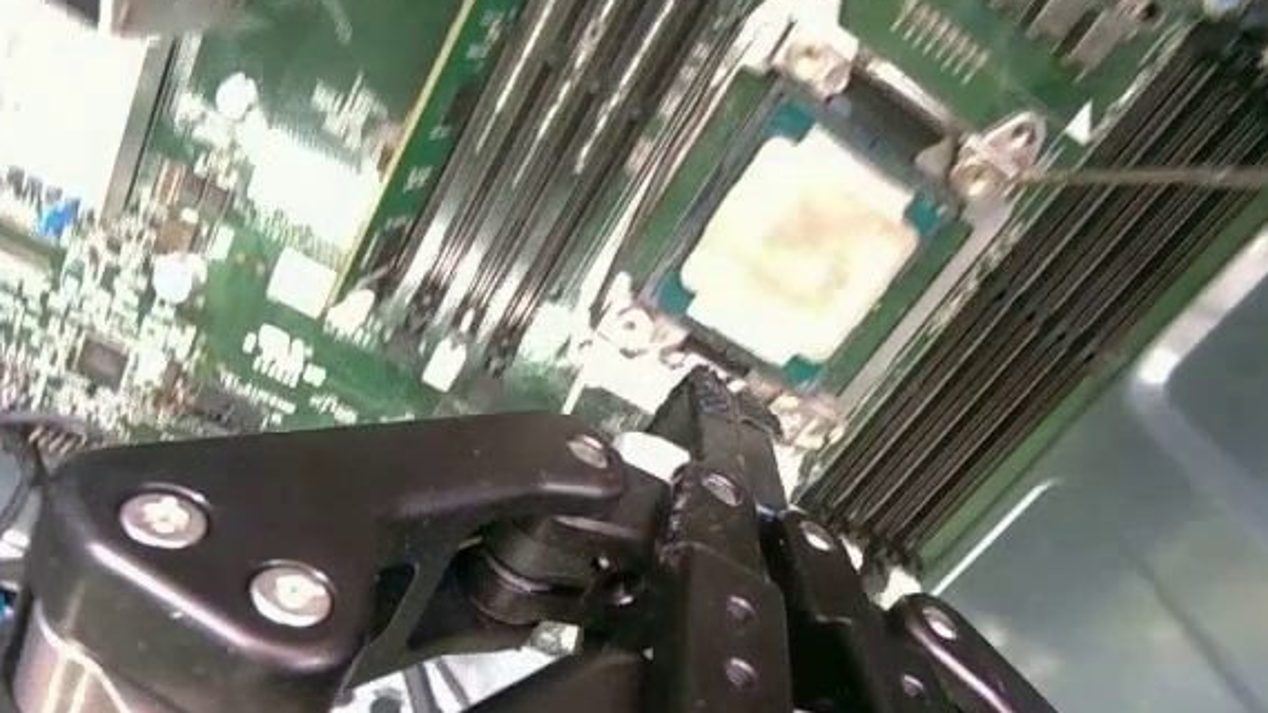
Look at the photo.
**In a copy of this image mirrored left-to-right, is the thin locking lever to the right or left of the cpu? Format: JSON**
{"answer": "left"}

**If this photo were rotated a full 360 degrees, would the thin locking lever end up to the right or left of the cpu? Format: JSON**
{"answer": "right"}

